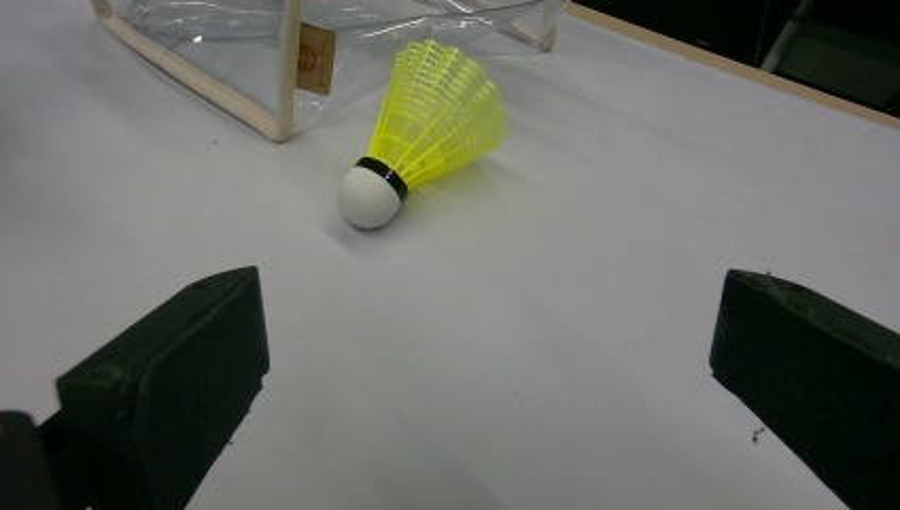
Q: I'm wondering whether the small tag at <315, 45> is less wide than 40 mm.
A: yes
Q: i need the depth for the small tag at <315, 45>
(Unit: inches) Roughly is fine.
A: 9 in from the camera.
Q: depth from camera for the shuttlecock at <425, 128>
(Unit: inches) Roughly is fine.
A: 8 in or so.
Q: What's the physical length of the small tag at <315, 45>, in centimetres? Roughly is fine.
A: About 3 cm.
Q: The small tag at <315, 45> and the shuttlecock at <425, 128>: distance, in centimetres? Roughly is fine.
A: Roughly 8 cm in a straight line.
